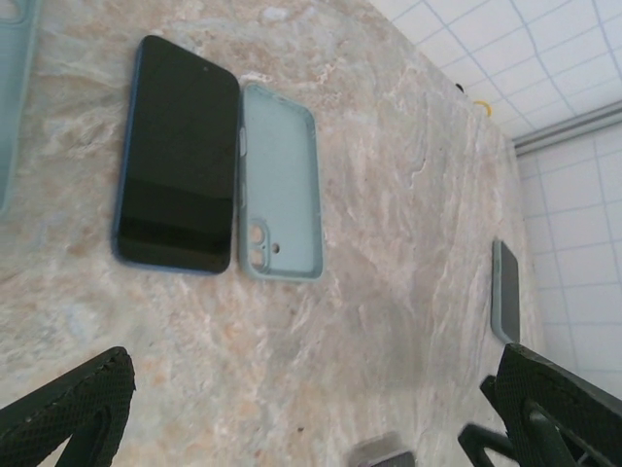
A stop to keep the phone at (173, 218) from being shoved away by the gripper should go on which side of the phone, right or left, in the camera's view?
Answer:
left
Which gripper side, right or left, should face away from the phone for a sideways push, as the camera sees it?
Answer:
right
